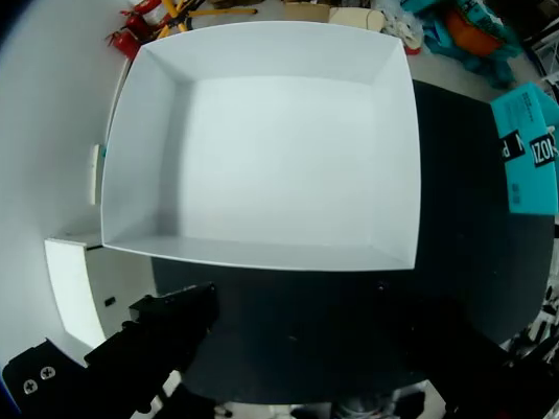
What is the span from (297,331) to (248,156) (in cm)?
31.0

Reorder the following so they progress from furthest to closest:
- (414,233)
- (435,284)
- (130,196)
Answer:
(435,284) > (130,196) > (414,233)

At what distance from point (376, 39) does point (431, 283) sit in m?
0.419

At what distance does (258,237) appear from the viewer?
34.8cm

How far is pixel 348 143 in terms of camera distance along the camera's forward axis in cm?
33.7

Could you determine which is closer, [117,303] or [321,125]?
[321,125]

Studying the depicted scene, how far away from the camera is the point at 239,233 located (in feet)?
1.147

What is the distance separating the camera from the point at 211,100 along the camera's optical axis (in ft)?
1.151

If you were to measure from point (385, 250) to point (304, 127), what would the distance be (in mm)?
226

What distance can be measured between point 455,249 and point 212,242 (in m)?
0.442

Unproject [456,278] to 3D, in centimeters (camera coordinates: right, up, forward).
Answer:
(35.3, -14.1, 32.4)

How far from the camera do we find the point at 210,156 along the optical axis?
1.152 feet

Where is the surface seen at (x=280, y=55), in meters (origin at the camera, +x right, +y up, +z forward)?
(-0.003, 0.239, 0.284)

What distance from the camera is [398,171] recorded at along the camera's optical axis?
0.792 ft

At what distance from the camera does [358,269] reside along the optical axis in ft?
0.652

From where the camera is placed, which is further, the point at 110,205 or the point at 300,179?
the point at 300,179

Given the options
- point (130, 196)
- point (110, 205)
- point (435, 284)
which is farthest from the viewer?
point (435, 284)

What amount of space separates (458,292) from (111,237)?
2.034ft

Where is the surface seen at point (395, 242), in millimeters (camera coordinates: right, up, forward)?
(142, -41, 243)

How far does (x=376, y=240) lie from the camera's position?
1.013 feet

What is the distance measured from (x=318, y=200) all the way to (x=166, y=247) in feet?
0.764

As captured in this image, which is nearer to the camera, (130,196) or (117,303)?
(130,196)

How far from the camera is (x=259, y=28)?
0.220 m
